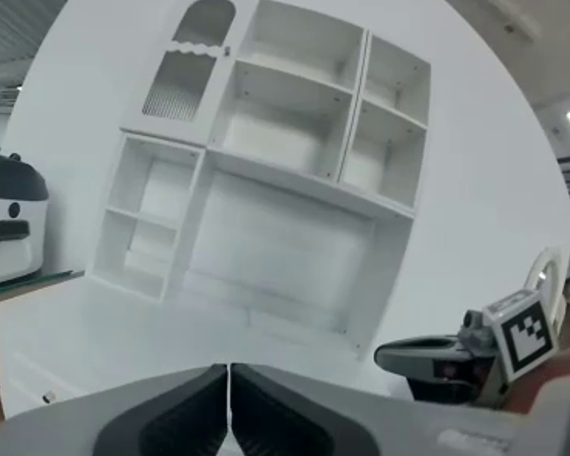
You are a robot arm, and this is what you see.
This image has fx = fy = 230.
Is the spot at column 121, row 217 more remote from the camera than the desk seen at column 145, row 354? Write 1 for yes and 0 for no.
1
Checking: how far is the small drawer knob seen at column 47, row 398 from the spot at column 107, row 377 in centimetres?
Approximately 20.0 cm
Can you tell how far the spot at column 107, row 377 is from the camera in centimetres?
Approximately 27.7 cm
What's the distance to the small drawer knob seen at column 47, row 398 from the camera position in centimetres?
Approximately 24.4 cm
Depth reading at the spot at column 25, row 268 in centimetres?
Approximately 52.6 cm
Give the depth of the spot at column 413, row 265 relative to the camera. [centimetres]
Approximately 102.2 cm
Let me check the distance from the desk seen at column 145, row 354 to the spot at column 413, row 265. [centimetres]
Approximately 108.2 cm
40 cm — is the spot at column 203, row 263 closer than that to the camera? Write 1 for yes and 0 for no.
0
